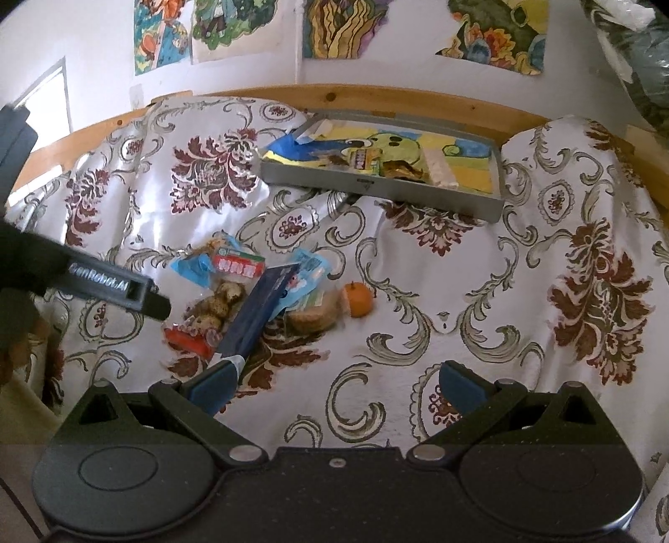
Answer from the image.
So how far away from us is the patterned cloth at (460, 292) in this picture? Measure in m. The depth is 0.330 m.
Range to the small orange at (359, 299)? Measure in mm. Estimated at 313 mm.
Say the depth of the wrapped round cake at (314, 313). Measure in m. It's 0.292 m away.
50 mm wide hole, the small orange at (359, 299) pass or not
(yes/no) yes
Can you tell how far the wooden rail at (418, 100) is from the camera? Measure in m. The depth is 0.517 m.
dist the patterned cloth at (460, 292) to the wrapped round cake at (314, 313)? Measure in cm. Close to 16.4 cm.
